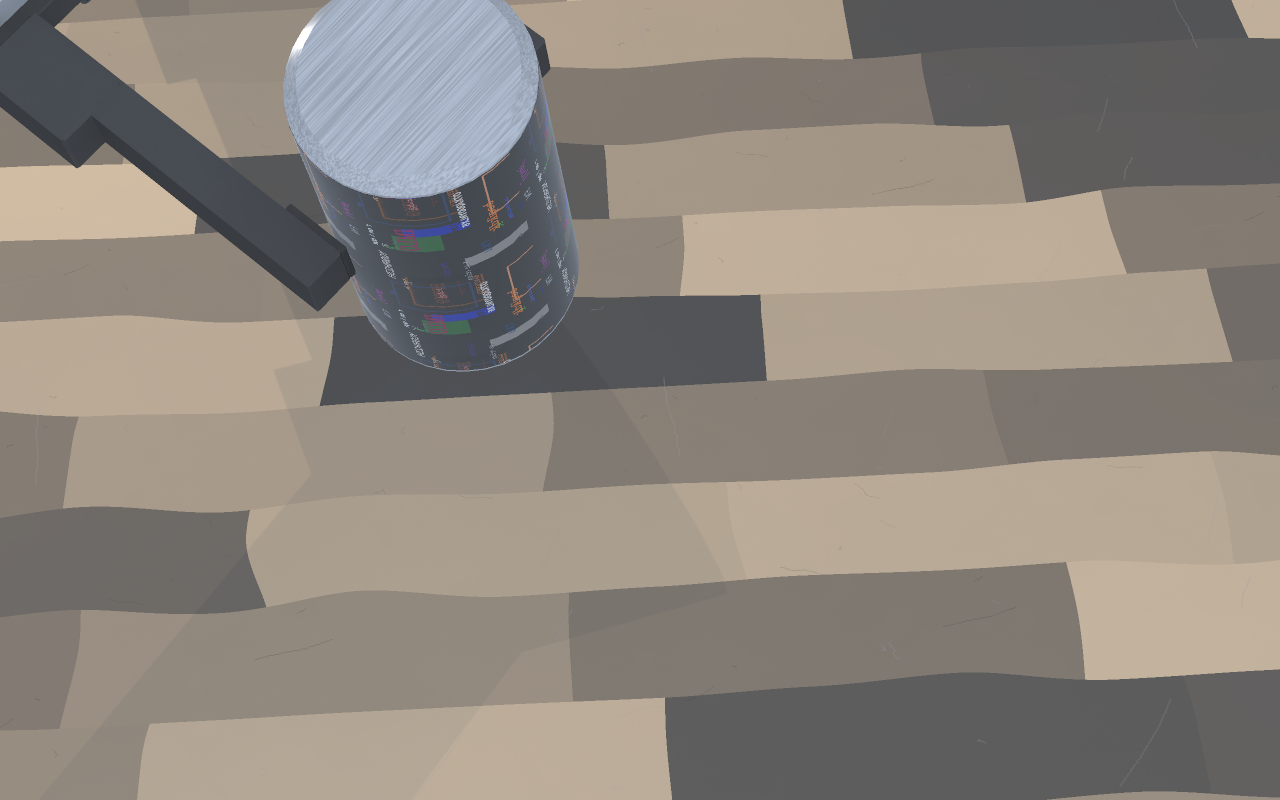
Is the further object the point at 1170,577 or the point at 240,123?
the point at 240,123

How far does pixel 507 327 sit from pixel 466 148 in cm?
9.5

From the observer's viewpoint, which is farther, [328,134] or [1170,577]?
[1170,577]

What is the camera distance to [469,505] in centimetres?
91.1

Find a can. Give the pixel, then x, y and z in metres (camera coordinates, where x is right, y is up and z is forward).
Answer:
(437, 173), at (-0.051, 0.057, 0.674)

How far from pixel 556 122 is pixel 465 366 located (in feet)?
1.000

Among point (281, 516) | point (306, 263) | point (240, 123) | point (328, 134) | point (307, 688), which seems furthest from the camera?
point (240, 123)

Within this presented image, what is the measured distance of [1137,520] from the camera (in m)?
0.898

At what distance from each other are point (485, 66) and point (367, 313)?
12.0 centimetres

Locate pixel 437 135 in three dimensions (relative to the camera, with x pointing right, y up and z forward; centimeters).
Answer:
(-5.1, 6.7, 67.7)

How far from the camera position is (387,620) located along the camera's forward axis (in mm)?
874

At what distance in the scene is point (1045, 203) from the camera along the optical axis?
40.17 inches

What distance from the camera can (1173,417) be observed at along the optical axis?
0.934m

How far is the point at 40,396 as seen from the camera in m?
0.956

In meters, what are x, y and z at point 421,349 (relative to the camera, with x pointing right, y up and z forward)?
(-0.063, 0.014, 0.771)

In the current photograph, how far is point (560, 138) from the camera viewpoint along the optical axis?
105.7cm

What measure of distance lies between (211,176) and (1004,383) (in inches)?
12.95

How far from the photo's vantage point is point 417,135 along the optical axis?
0.678 m
